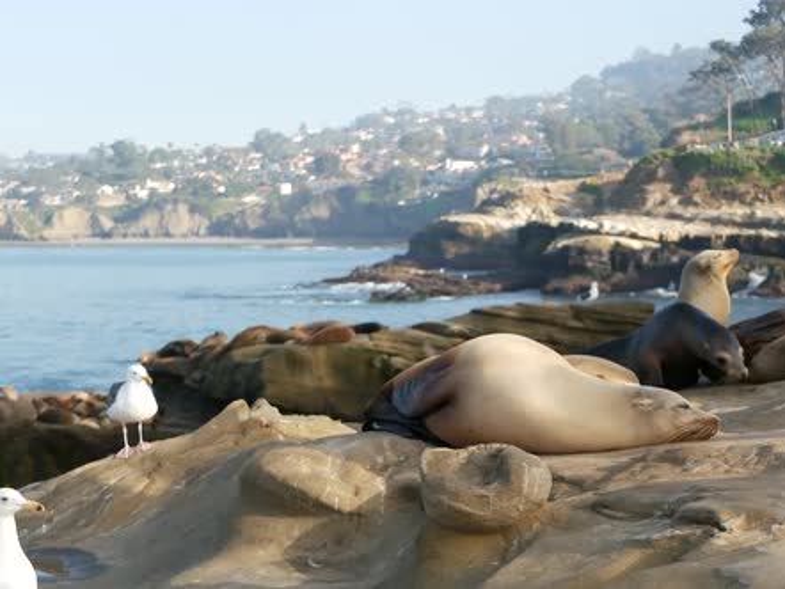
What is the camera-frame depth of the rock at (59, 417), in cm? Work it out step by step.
Edge pixels: (37, 415), (76, 417)
Real span across the view: about 33.7 cm
Span in pixels = sqrt((76 - 37)^2 + (417 - 415)^2) = 39 px
Focal length: about 1510 px
Distance from the camera = focal length * real span / span in pixels = 1510 * 33.7 / 39 = 1304.8 cm
